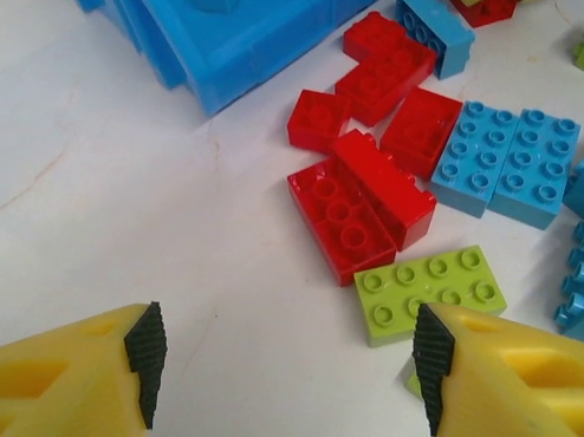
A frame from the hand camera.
Query: Before the grasp: does the small light blue brick at 466,175 fit within a 2 centimetres grip aperture? Write 1 for yes and 0 for no.
Result: 0
Query: Where along the depth axis is the lime green brick at 456,278, counting from the camera?
Result: 21.8 centimetres.
Query: Measure the small light blue brick at 466,175 to the lime green brick at 456,278, straight line.
Result: 5.9 centimetres.
